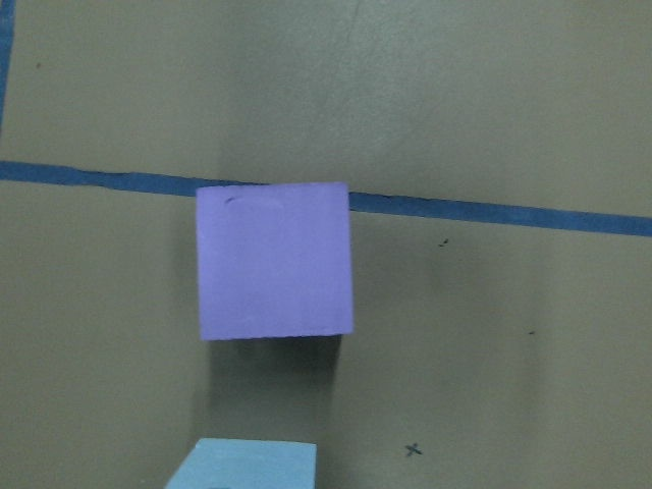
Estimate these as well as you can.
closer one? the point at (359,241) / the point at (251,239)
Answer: the point at (251,239)
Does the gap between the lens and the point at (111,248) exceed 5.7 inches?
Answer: yes
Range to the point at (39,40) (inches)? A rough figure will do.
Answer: 10 inches
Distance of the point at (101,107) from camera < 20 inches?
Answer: yes
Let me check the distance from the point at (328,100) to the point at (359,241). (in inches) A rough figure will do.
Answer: 3 inches
